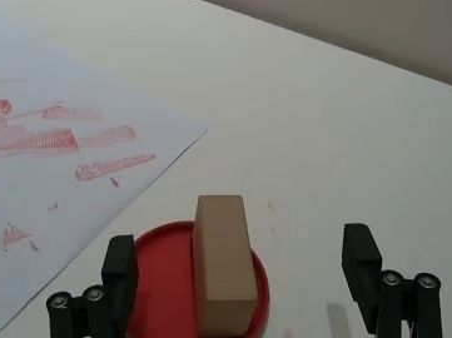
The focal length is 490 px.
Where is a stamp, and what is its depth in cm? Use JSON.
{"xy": [226, 266], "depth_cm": 17.8}
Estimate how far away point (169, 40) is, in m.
0.355
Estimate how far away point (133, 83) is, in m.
0.314
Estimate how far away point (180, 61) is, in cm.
33.7
